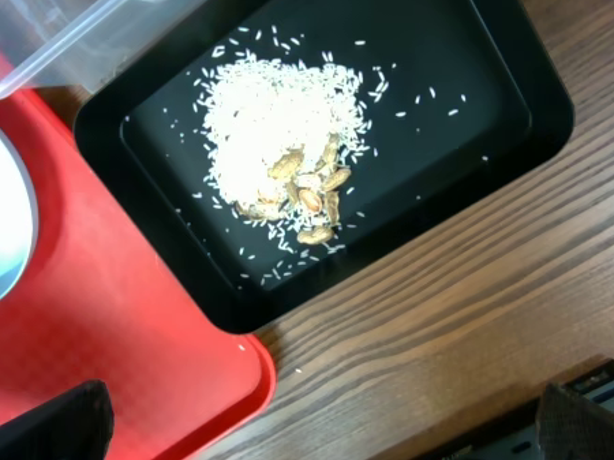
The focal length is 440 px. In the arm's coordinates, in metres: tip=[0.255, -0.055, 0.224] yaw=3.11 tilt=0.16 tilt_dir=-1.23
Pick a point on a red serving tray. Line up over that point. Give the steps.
Red serving tray: at (98, 317)
Going straight down, the gripper lands at: (344, 198)
Gap right in the picture ≈ -0.202 m
Gap up in the picture ≈ -0.103 m
Picture right, in the arm's axes = (cos(yaw), sin(yaw)) = (cos(3.11), sin(3.11)) = (-1.000, 0.032)
Picture up, in the arm's axes = (-sin(yaw), cos(yaw)) = (-0.032, -1.000)
Move = gap right · picture right + gap up · picture up = -0.202 · (-1.000, 0.032) + (-0.103) · (-0.032, -1.000) = (0.205, 0.097) m
Goal = tip + move = (0.255, -0.055) + (0.205, 0.097) = (0.460, 0.042) m
Length of the move = √(0.205² + 0.097²) = 0.227 m
Lined up already (within 0.02 m)? 0.227 ≥ 0.02, so no
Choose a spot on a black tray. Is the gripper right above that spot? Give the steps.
Black tray: at (459, 41)
Going straight down, the gripper lands at: (344, 198)
Gap right in the picture ≈ 0.073 m
Gap up in the picture ≈ 0.103 m
Picture right, in the arm's axes = (cos(yaw), sin(yaw)) = (cos(3.11), sin(3.11)) = (-1.000, 0.032)
Picture up, in the arm's axes = (-sin(yaw), cos(yaw)) = (-0.032, -1.000)
Move = gap right · picture right + gap up · picture up = 0.073 · (-1.000, 0.032) + 0.103 · (-0.032, -1.000) = (-0.076, -0.101) m
Goal = tip + move = (0.255, -0.055) + (-0.076, -0.101) = (0.179, -0.156) m
Length of the move = √((-0.076)² + (-0.101)²) = 0.126 m
Lined up (within 0.02 m)? 0.126 ≥ 0.02, so no
